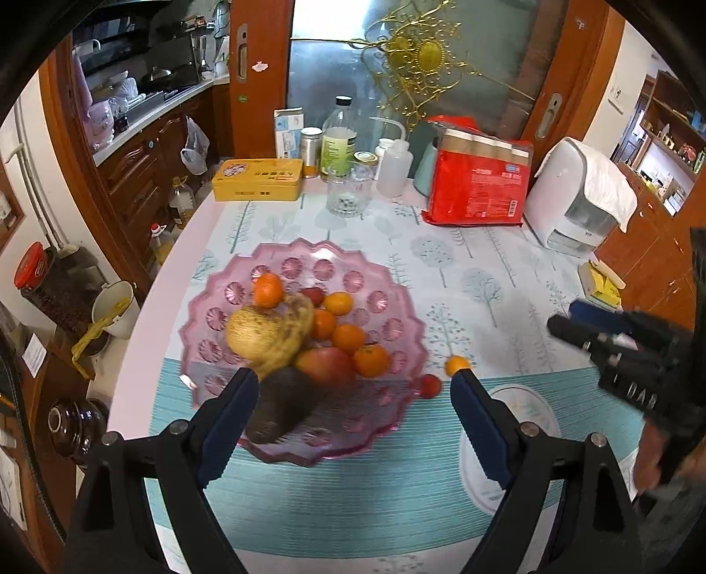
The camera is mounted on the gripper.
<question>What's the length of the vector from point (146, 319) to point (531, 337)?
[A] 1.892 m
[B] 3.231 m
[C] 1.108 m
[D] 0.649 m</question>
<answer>D</answer>
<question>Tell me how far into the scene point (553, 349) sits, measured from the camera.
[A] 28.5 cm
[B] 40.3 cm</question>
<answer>B</answer>
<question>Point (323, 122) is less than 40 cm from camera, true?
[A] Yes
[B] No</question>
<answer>B</answer>
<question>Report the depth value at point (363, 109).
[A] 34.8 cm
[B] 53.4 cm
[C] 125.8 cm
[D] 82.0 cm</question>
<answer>B</answer>
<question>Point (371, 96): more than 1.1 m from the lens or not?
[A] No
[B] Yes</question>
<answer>A</answer>
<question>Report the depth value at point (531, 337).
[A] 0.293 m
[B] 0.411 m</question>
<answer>B</answer>
